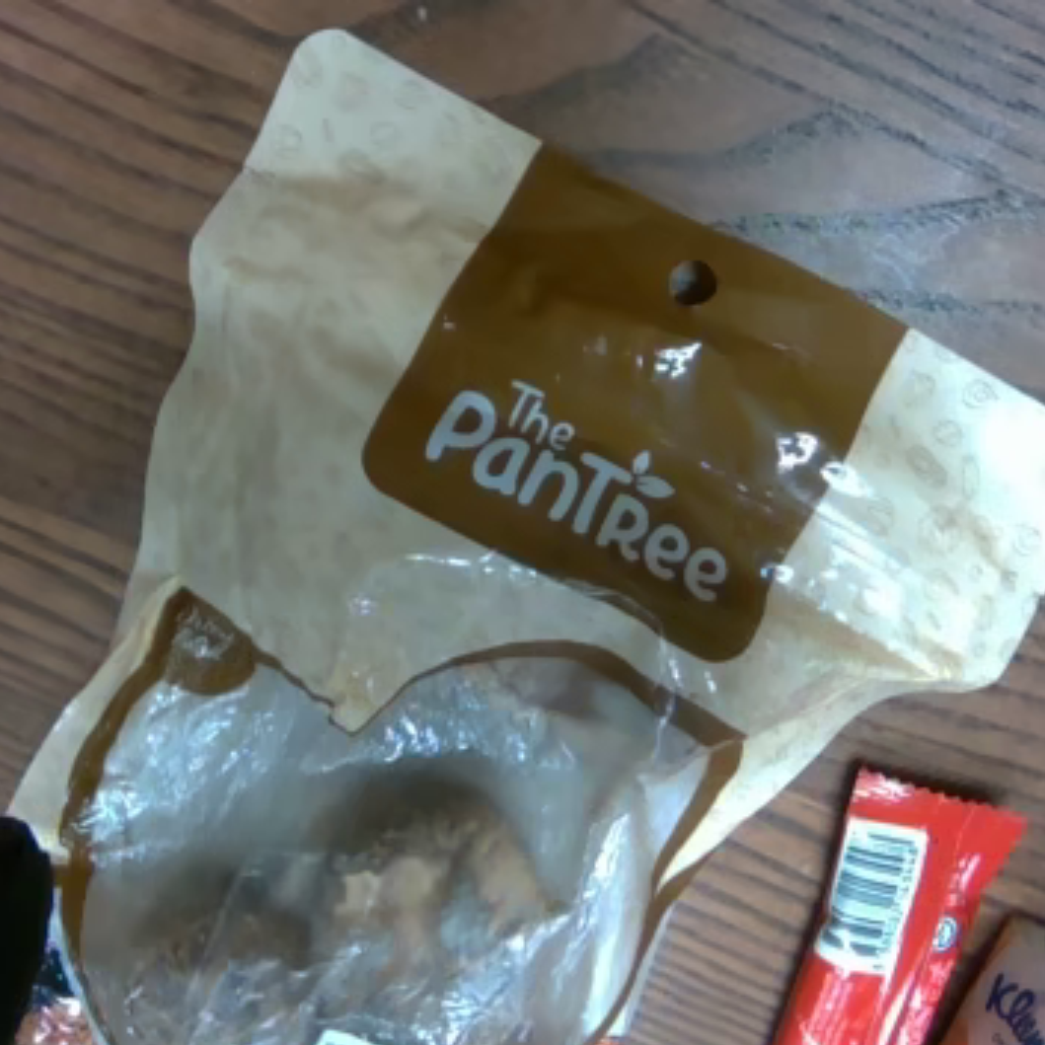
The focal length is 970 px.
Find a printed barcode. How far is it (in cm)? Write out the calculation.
Pixel: (880, 857)
Endpoints: (831, 886), (909, 905)
Apparent span = √((909 - 831)² + (905 - 886)²) = 80 px
Actual span ≈ 1.5 cm
Distance from the camera = focal length × actual span / apparent span = 970 × 1.5 / 80 = 18.2 cm
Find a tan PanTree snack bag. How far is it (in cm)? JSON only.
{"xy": [599, 513], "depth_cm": 15.4}
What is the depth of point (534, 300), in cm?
15.6
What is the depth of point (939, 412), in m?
0.159
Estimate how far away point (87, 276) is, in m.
0.174
